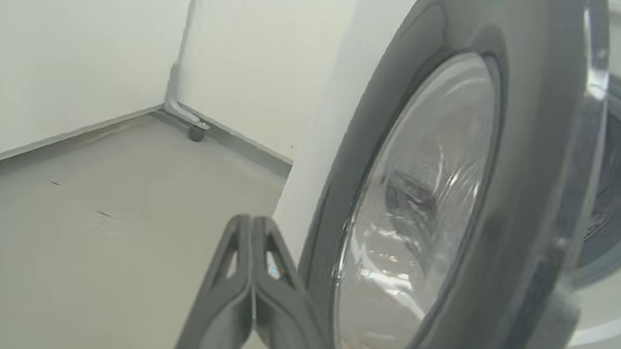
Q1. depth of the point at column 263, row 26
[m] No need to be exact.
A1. Approximately 1.10 m.

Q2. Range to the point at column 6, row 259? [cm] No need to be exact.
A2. Around 66 cm.

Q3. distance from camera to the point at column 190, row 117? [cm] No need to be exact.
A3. It's about 132 cm away.

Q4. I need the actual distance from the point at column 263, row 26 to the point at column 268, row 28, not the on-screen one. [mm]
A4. ~16 mm

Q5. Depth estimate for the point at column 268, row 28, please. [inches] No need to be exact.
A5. It's about 43 in away.

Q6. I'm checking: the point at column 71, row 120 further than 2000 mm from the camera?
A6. no

